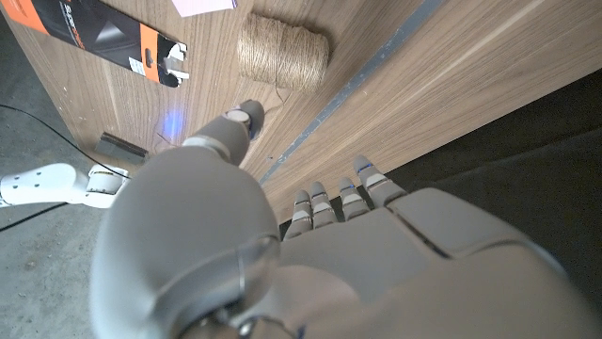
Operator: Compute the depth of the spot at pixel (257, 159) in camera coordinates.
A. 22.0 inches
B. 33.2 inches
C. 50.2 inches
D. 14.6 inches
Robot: A. 22.0 inches
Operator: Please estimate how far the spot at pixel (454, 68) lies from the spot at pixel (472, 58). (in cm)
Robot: 2.1 centimetres
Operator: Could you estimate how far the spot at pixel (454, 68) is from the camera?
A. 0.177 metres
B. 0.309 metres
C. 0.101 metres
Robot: B. 0.309 metres
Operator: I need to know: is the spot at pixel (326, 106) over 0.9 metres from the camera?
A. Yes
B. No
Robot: B. No
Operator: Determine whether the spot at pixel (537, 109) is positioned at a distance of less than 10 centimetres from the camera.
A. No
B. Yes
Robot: A. No
